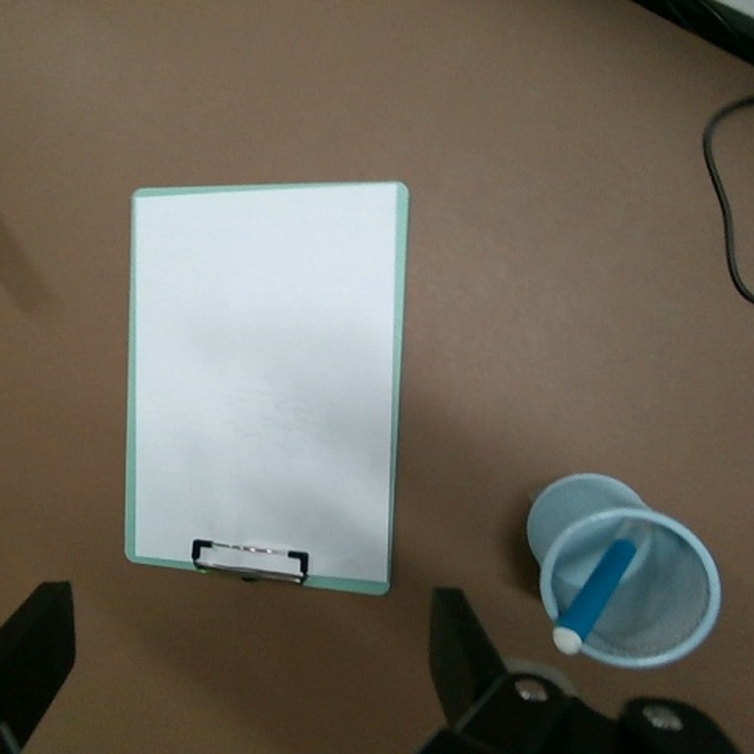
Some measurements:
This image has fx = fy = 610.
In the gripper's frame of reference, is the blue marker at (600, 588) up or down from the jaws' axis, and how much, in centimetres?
8.2 centimetres down
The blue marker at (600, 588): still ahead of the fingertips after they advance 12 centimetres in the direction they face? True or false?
true
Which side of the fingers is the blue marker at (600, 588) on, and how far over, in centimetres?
18.8 centimetres to the right
